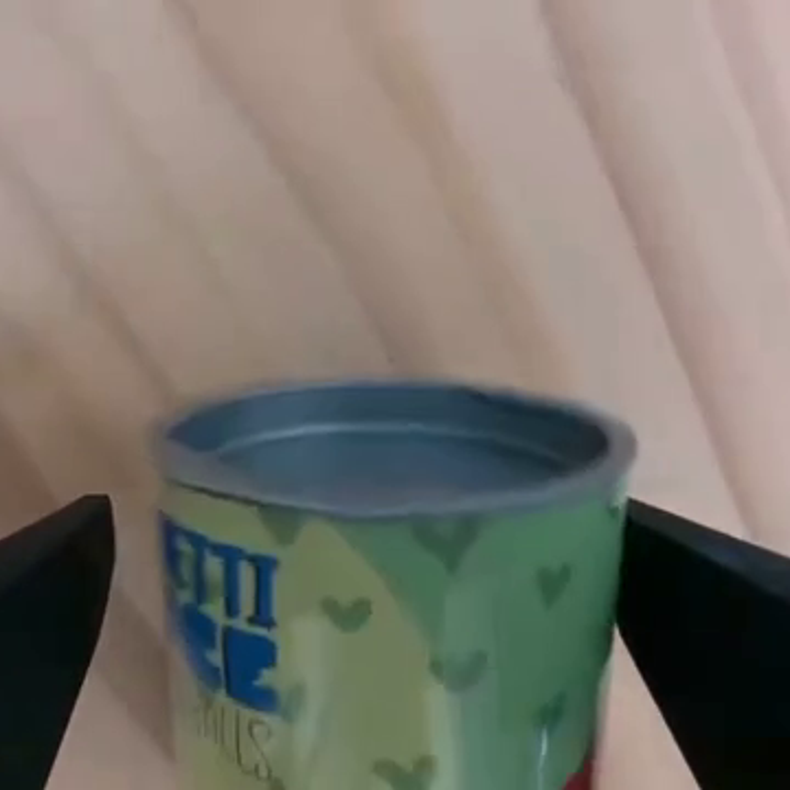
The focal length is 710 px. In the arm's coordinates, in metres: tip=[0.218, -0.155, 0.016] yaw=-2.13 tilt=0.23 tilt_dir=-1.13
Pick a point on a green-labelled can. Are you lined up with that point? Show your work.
Green-labelled can: pixel (393, 576)
Where the gripper would land: (365, 521)
Error right in the picture ≈ -0.006 m (measured parallel to the ground, though from here the point appears right of the landing spot)
Error up in the picture ≈ 0.007 m (measured parallel to the ground, though from here the point appears below the landing spot)
Picture right, in the arm's axes = (cos(yaw), sin(yaw)) = (cos(-2.13), sin(-2.13)) = (-0.531, -0.848)
Picture up, in the arm's axes = (-sin(yaw), cos(yaw)) = (0.848, -0.531)
Move = error right * picture right + error up * picture up = -0.006 * (-0.531, -0.848) + 0.007 * (0.848, -0.531) = (0.009, 0.001) m
New position = tip + move = (0.218, -0.155) + (0.009, 0.001) = (0.227, -0.154) m
Length of the move = sqrt(0.009^2 + 0.001^2) = 0.009 m
Lined up (within 0.02 m)? 0.009 < 0.02, so yes
